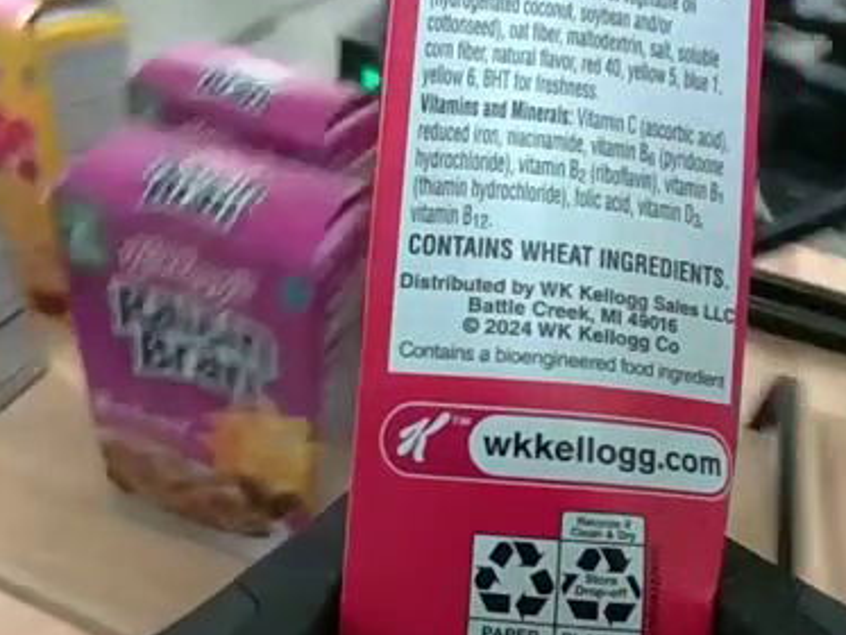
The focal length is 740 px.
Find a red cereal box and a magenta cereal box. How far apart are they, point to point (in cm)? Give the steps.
Red cereal box: pixel (561, 261), depth ≈ 7.3 cm
Magenta cereal box: pixel (293, 114), depth ≈ 22.2 cm
Offset in the image plane ≈ 9.2 cm
Depth offset = 22.2 − 7.3 = 14.9 cm
Total distance = √(offset in the image plane² + depth offset²) = √(9.2² + 14.9²) = 17.5 cm
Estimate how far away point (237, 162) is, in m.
0.192
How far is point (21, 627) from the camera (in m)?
0.382
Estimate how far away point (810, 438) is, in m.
0.573
